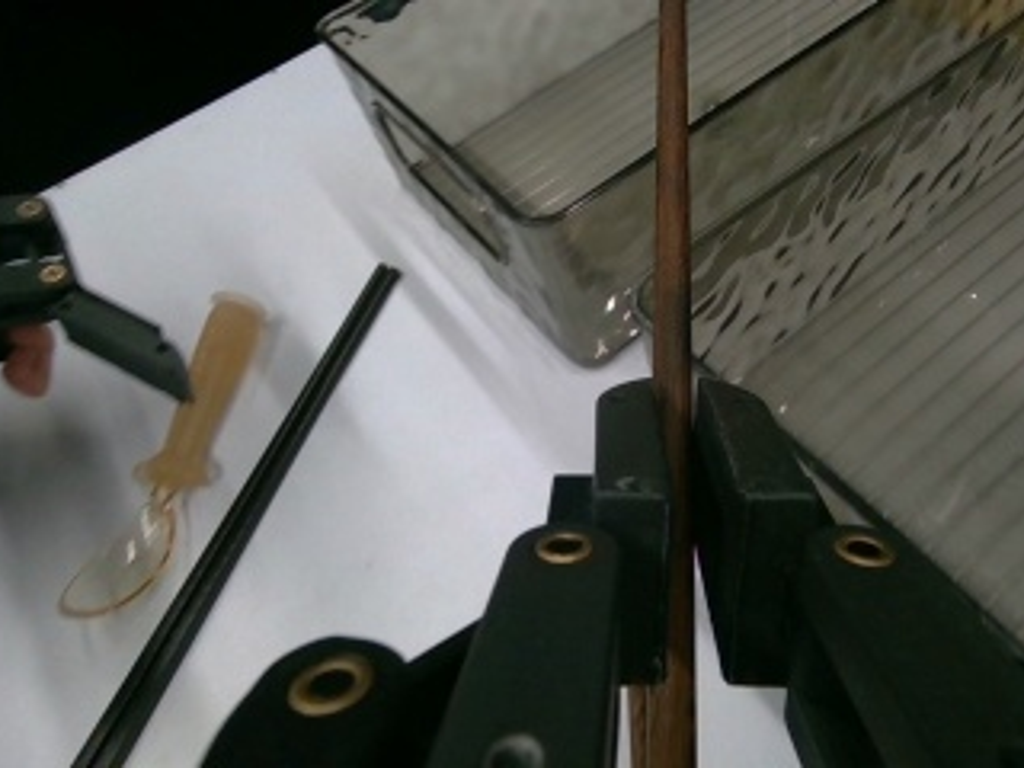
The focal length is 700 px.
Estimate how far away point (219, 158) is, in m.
0.355
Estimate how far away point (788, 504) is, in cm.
7.3
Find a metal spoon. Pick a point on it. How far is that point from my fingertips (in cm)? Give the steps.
Where the fingertips would meet: pixel (658, 438), depth ≈ 11.2 cm
Metal spoon: pixel (132, 561), depth ≈ 23.4 cm
Forward = object depth - fingertip depth = 23.4 - 11.2 = 12.2 cm
Right of the fingertips ≈ -16.9 cm
Down from the fingertips ≈ 5.1 cm
Distance = √(forward² + right² + down²) = √(12.2² + (-16.9)² + 5.1²) = 21.5 cm
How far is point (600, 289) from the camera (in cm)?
21.8
